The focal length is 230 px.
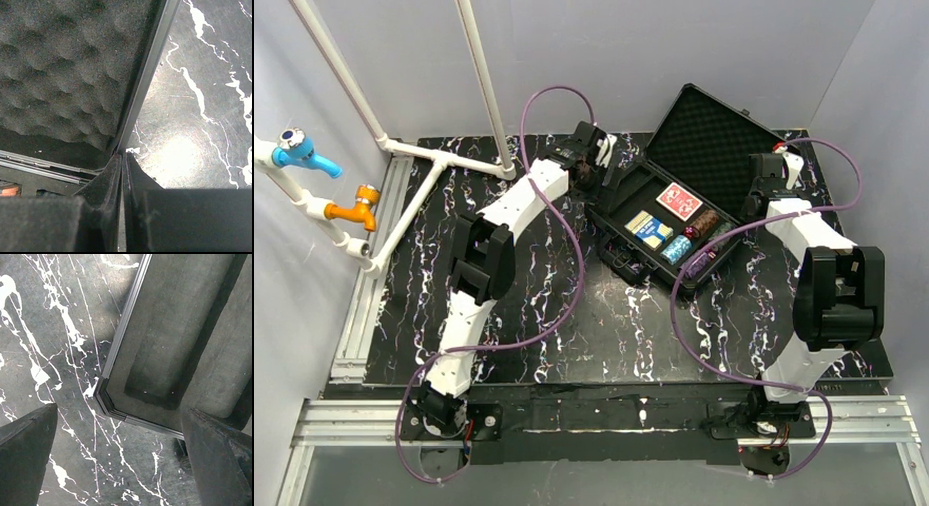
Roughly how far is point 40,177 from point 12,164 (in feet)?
0.075

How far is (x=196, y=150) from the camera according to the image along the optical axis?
22.9 cm

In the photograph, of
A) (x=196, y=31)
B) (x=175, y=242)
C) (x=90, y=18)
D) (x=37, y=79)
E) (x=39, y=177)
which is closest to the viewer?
(x=175, y=242)

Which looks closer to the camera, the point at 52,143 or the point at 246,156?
the point at 52,143

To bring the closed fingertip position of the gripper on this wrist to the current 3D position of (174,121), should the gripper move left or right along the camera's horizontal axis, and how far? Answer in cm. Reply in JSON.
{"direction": "right", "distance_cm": 5.1}

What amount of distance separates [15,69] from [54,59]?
27 millimetres

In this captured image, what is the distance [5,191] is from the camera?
0.161m

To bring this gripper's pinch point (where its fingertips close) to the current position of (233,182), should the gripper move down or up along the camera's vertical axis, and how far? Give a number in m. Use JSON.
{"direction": "down", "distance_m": 0.038}

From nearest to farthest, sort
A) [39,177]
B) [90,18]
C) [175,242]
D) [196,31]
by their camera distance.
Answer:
1. [175,242]
2. [90,18]
3. [39,177]
4. [196,31]

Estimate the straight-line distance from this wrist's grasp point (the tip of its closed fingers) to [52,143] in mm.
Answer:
60

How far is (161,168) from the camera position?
229 millimetres

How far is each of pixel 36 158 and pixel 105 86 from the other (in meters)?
0.079

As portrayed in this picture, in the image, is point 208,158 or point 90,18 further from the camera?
point 208,158

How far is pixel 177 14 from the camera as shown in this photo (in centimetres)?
21.7

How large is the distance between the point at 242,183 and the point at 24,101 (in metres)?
0.220

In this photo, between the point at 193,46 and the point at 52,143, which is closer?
the point at 52,143

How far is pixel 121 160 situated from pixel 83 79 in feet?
0.178

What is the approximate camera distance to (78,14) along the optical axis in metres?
0.121

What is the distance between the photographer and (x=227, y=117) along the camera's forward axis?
228mm

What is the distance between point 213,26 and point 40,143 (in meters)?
0.191

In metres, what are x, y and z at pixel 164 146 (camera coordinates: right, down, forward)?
(0.039, 0.020, 0.228)

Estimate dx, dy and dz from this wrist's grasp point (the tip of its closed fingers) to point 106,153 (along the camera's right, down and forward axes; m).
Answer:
(-0.012, 0.001, 0.026)

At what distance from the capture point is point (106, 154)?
0.175 meters

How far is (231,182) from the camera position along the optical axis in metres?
0.234

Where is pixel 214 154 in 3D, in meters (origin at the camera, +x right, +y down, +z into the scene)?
(0.090, 0.029, 0.230)

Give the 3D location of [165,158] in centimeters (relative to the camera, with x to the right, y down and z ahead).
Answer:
(4.0, 3.3, 22.9)

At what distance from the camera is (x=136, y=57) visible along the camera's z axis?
0.124 m
